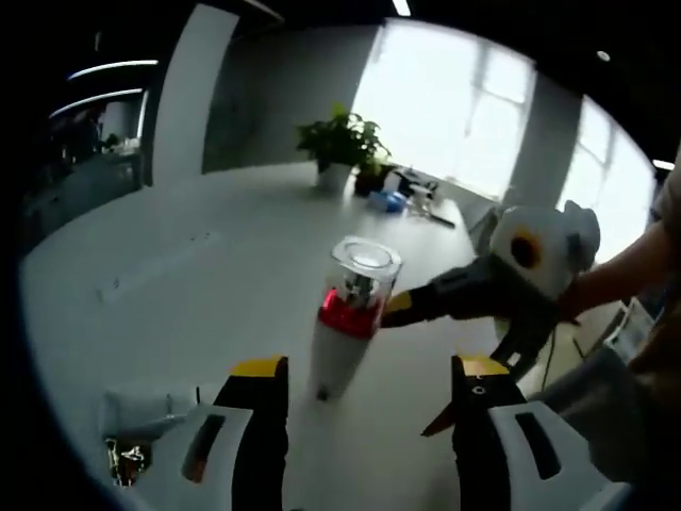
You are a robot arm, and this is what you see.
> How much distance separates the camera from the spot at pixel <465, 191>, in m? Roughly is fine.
around 1.93m
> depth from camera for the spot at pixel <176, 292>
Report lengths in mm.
around 243mm
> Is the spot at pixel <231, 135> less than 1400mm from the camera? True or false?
false
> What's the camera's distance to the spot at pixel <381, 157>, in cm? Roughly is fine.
around 90cm
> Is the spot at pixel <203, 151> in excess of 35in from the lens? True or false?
true
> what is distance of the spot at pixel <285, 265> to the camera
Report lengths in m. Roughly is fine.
around 0.37m
